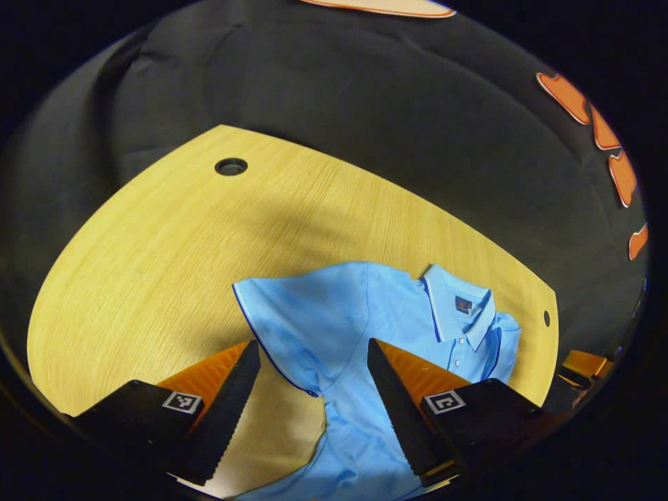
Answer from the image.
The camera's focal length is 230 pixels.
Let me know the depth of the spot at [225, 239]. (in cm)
25.0 centimetres
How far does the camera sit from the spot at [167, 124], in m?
0.298 metres
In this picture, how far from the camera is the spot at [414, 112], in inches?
10.0 inches
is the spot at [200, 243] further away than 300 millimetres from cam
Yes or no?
no
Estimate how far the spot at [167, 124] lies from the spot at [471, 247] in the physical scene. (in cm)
69.1 centimetres
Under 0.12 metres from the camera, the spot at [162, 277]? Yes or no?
no
